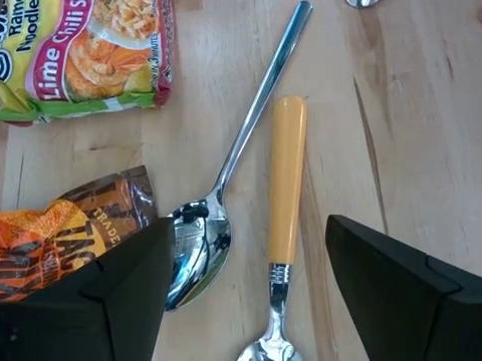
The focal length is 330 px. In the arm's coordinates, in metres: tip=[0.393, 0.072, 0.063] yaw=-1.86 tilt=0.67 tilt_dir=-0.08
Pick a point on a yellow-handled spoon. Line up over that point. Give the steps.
Yellow-handled spoon: at (281, 216)
Spot straight below the gripper: (268, 250)
Offset right in the image ≈ 0.008 m
Offset up in the image ≈ 0.017 m
Image right, in the arm's axes = (cos(yaw), sin(yaw)) = (cos(-1.86), sin(-1.86)) = (-0.285, -0.958)
Image up, in the arm's axes = (-sin(yaw), cos(yaw)) = (0.958, -0.285)
Move = offset right * image right + offset up * image up = 0.008 * (-0.285, -0.958) + 0.017 * (0.958, -0.285) = (0.014, -0.013) m
Goal = tip + move = (0.393, 0.072) + (0.014, -0.013) = (0.407, 0.059) m
Length of the move = sqrt(0.014^2 + (-0.013)^2) = 0.019 m
Lined up before moving (within 0.02 m)? 0.019 < 0.02, so yes
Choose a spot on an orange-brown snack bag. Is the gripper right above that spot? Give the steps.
Orange-brown snack bag: at (18, 249)
Spot straight below the gripper: (268, 250)
Offset right in the image ≈ -0.134 m
Offset up in the image ≈ 0.000 m
Image right, in the arm's axes = (cos(yaw), sin(yaw)) = (cos(-1.86), sin(-1.86)) = (-0.285, -0.958)
Image up, in the arm's axes = (-sin(yaw), cos(yaw)) = (0.958, -0.285)
Move = offset right * image right + offset up * image up = -0.134 * (-0.285, -0.958) + 0.000 * (0.958, -0.285) = (0.038, 0.128) m
Goal = tip + move = (0.393, 0.072) + (0.038, 0.128) = (0.431, 0.200) m
Length of the move = sqrt(0.038^2 + 0.128^2) = 0.134 m
Lined up (within 0.02 m)? 0.134 >= 0.02, so no
